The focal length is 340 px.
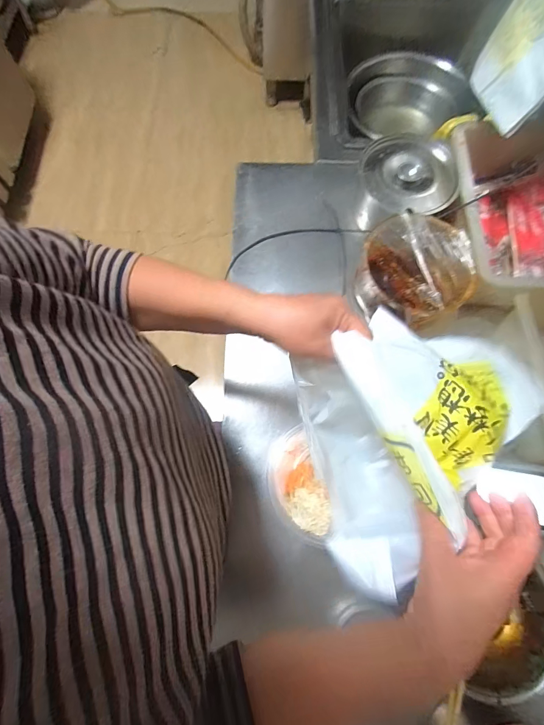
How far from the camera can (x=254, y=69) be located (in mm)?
2152

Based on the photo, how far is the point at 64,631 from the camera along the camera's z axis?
6.79 inches

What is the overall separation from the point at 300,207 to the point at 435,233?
265 mm

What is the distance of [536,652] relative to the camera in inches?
17.81

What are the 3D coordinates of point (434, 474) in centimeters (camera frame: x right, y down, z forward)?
(12.9, 8.9, 27.7)

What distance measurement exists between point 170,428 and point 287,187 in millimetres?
617

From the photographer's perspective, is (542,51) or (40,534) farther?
(542,51)

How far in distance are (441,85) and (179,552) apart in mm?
1354

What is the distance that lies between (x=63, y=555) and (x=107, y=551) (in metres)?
0.026

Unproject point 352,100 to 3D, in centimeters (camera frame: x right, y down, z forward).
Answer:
(24.4, -80.6, 104.5)

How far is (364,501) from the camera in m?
0.399

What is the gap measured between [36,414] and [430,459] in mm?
278

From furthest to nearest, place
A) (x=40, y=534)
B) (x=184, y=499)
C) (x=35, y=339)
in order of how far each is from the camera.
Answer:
(x=184, y=499)
(x=35, y=339)
(x=40, y=534)

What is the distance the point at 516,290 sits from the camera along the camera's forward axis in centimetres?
52.4

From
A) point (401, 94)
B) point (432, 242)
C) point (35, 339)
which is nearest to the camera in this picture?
point (35, 339)

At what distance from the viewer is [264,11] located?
1.931 m

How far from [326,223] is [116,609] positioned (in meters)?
0.663

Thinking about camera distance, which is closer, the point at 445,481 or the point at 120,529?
the point at 120,529

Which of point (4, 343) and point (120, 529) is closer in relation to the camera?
point (4, 343)

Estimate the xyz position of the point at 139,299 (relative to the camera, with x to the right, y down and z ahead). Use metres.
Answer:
(-0.131, -0.062, 0.330)

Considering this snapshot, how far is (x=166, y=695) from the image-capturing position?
20.0 cm

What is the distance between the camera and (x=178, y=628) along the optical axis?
0.228 metres

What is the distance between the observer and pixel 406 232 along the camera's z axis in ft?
1.811
